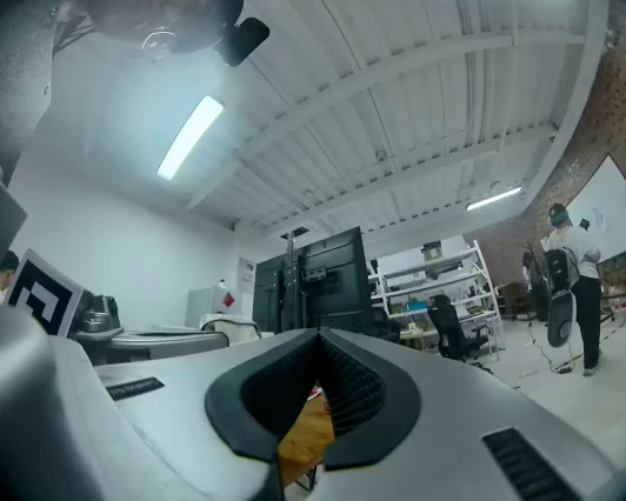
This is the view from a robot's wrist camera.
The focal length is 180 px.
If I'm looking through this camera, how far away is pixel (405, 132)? Approximately 1.83 m
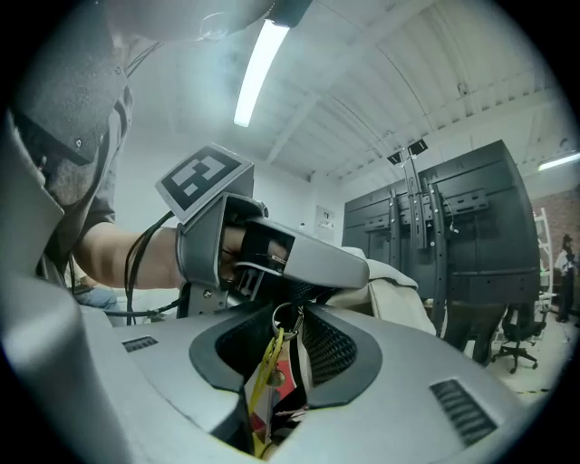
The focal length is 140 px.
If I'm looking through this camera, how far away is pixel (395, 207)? Approximately 0.66 m
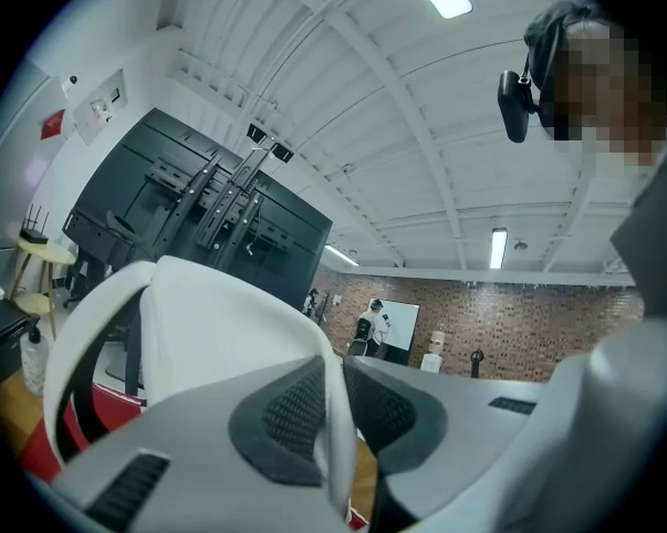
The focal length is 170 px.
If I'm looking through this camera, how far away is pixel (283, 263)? Approximately 0.86 m
